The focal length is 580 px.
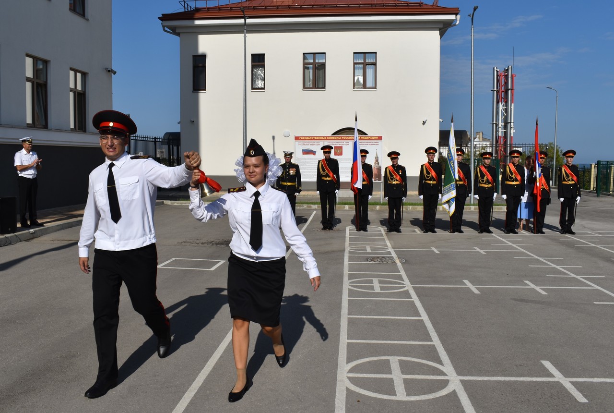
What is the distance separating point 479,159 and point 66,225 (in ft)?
92.4

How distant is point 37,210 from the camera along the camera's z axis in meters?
17.4

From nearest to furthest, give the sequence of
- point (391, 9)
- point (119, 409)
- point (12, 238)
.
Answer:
point (119, 409), point (12, 238), point (391, 9)

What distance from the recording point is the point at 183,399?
438 cm

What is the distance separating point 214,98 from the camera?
29609mm

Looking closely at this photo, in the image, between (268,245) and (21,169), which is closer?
(268,245)

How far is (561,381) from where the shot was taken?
4.80 metres

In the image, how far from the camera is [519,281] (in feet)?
29.2

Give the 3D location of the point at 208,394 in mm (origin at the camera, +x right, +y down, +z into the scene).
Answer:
(-766, 1456, 4492)

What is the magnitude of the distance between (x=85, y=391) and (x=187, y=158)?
200 centimetres

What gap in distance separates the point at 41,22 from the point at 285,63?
13.6 m

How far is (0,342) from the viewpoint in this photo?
5707 millimetres

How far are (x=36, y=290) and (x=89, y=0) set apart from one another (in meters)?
15.6

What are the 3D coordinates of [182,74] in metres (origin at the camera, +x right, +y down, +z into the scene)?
(-6.43, -6.82, 29.84)

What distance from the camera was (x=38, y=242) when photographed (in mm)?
12242

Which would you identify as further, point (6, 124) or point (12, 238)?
point (6, 124)

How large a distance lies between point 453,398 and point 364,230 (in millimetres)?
10861

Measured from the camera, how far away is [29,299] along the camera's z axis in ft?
24.3

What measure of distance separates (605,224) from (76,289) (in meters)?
15.4

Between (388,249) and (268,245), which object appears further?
(388,249)

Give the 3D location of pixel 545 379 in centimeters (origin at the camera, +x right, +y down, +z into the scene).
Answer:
(200, 145, 485)

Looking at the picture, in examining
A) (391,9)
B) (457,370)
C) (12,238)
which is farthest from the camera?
(391,9)

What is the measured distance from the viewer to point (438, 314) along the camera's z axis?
274 inches
